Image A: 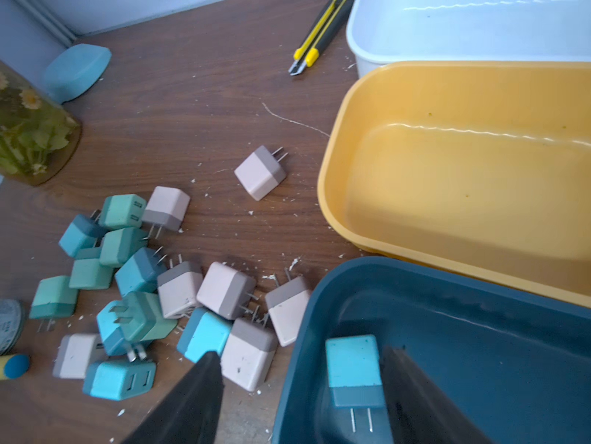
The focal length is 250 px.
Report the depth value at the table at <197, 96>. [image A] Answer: It's 43.4 cm away.
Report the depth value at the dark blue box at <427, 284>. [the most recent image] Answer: About 18.1 cm.
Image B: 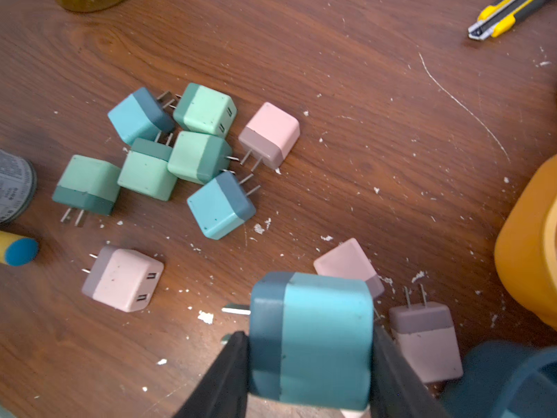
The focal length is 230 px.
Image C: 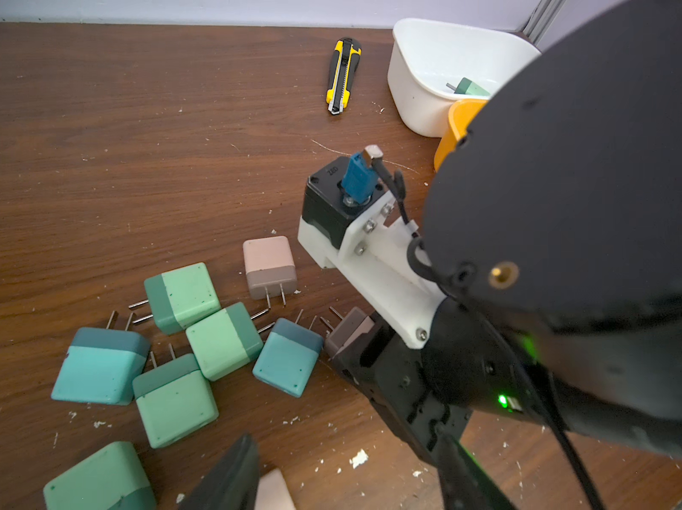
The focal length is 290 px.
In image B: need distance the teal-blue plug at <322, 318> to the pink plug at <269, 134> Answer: The distance is about 18.2 cm.
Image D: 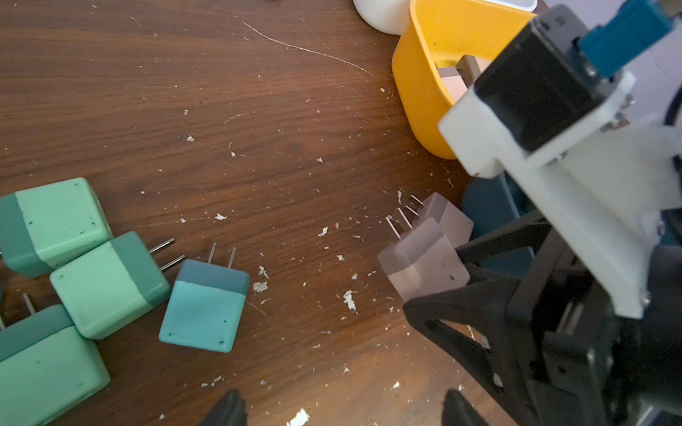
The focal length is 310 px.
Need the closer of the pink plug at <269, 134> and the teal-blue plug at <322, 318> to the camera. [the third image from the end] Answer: The teal-blue plug is closer.
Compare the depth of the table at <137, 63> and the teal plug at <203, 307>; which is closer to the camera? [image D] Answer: The teal plug is closer.
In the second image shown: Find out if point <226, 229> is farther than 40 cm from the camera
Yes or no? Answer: no
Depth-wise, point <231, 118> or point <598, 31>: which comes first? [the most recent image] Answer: Point <598, 31> is nearer the lens.
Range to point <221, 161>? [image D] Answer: It's roughly 24.6 cm from the lens.
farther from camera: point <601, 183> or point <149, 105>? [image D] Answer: Point <149, 105>.
